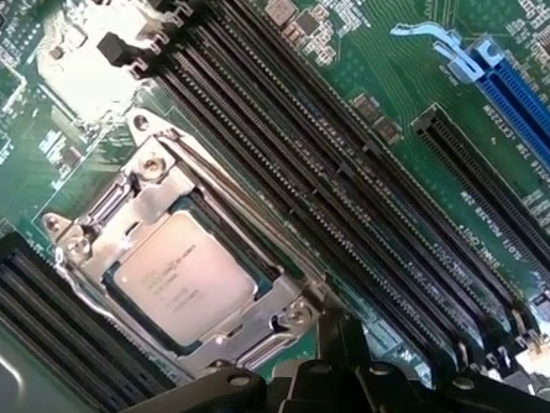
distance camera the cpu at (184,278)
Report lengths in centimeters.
Maybe 17.1 centimeters.
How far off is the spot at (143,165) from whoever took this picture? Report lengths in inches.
Around 6.3 inches.
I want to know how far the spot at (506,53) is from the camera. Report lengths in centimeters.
It's about 12.9 centimeters away.
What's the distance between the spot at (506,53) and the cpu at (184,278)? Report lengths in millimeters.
Close to 123 millimeters.
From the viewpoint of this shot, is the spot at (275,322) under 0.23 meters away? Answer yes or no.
yes
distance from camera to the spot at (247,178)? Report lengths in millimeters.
Close to 159 millimeters.
